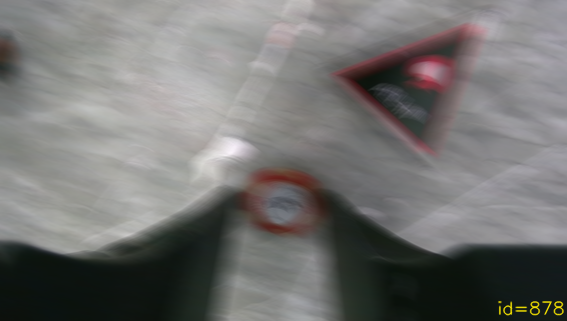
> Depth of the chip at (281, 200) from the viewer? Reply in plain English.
Around 0.151 meters.
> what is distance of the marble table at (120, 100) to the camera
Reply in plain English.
It's roughly 0.134 meters from the lens.
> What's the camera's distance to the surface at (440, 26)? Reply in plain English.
0.118 meters, roughly.
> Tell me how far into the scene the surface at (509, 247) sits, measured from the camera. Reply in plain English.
0.033 meters.
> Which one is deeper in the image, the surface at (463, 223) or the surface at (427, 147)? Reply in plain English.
The surface at (463, 223) is further away.
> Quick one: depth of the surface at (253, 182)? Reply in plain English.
Approximately 0.148 meters.
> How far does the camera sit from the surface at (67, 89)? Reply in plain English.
Around 0.132 meters.
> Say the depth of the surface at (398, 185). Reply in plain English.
Estimated at 0.149 meters.
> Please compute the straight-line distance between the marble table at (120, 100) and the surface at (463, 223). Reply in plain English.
approx 0.186 meters
